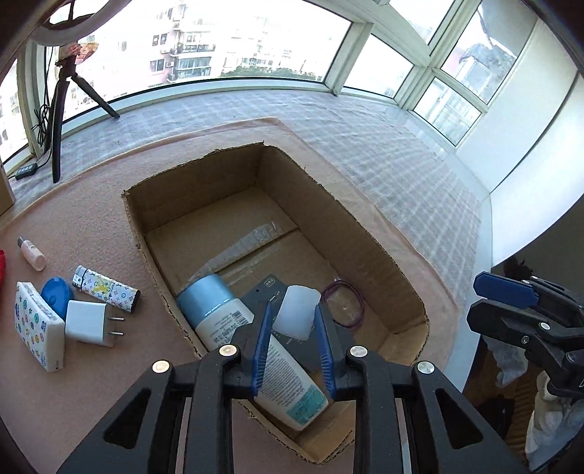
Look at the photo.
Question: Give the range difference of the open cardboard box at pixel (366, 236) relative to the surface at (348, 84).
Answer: around -531 millimetres

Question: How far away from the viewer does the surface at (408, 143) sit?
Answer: around 639 millimetres

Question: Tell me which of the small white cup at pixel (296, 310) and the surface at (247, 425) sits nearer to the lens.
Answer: the small white cup at pixel (296, 310)

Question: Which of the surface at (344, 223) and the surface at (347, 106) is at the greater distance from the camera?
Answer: the surface at (347, 106)

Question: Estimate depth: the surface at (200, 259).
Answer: around 200 millimetres

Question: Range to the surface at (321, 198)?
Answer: around 221 millimetres

